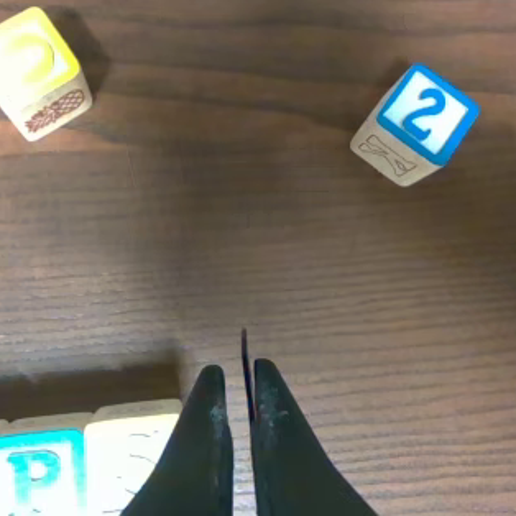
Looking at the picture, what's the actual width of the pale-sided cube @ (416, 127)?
Looks like 3.1 centimeters.
